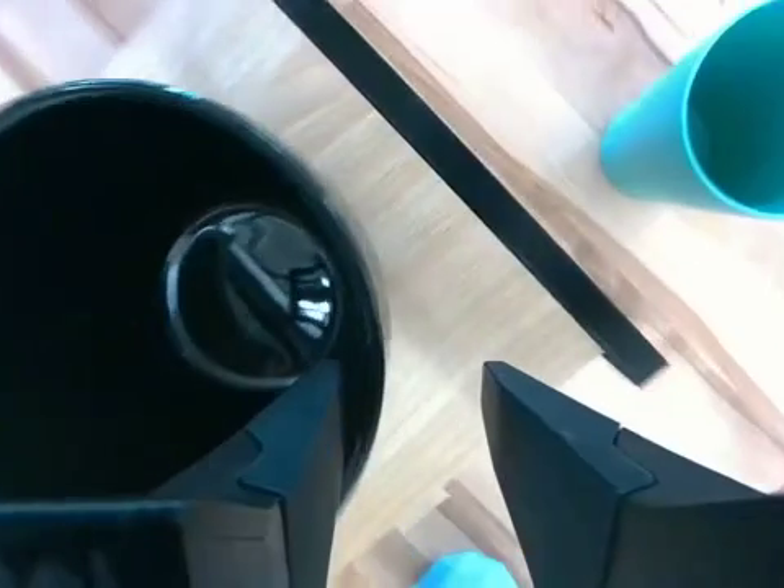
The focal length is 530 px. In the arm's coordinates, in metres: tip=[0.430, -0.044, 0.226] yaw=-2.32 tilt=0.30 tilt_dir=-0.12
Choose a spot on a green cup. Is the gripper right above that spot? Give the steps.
Green cup: pixel (771, 98)
Where the gripper would land: (449, 323)
Gap right in the picture ≈ 0.140 m
Gap up in the picture ≈ 0.093 m
Picture right, in the arm's axes = (cos(yaw), sin(yaw)) = (cos(-2.32), sin(-2.32)) = (-0.681, -0.732)
Picture up, in the arm's axes = (-sin(yaw), cos(yaw)) = (0.732, -0.681)
Move = gap right × picture right + gap up × picture up = 0.140 × (-0.681, -0.732) + 0.093 × (0.732, -0.681) = (-0.027, -0.166) m
Goal = tip + move = (0.430, -0.044) + (-0.027, -0.166) = (0.403, -0.210) m
Distance to move = √((-0.027)² + (-0.166)²) = 0.168 m
Lined up (within 0.02 m)? 0.168 ≥ 0.02, so no
